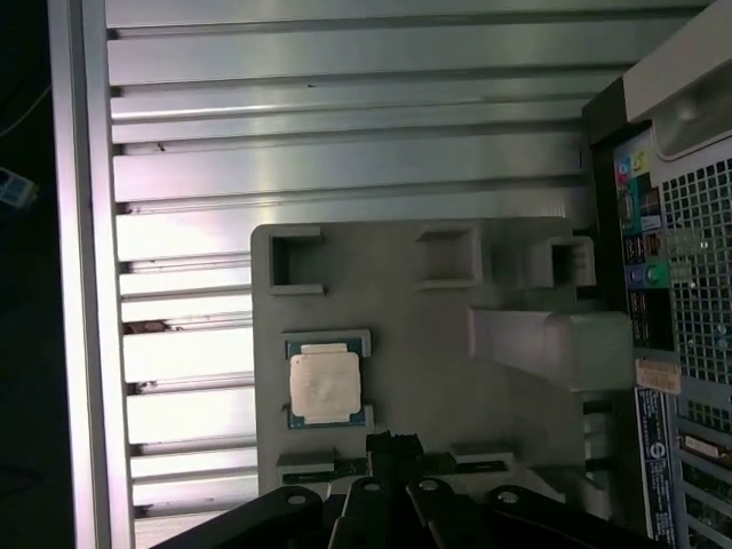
| range to the spot at (526, 96) | 318 mm. |
| the spot at (611, 410) / the spot at (302, 78) distance | 312 mm. |
| Euclidean the spot at (144, 442)–the spot at (526, 96) | 351 mm. |
| the spot at (55, 444) z-depth | 1050 mm. |
